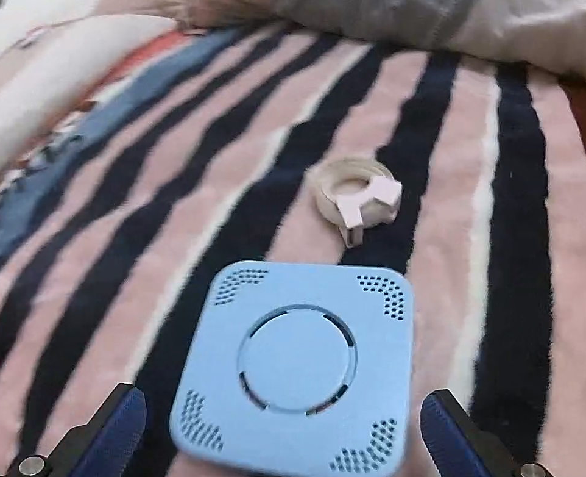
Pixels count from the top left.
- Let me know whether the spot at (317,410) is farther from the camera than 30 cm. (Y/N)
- N.
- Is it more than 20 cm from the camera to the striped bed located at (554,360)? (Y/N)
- N.
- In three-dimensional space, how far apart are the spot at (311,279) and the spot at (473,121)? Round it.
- About 18 cm.
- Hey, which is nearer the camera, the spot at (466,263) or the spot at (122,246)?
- The spot at (466,263).
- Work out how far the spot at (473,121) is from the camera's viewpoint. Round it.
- About 23 cm.
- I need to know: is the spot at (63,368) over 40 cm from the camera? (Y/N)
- N.
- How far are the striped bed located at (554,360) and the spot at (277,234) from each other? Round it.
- About 14 cm.
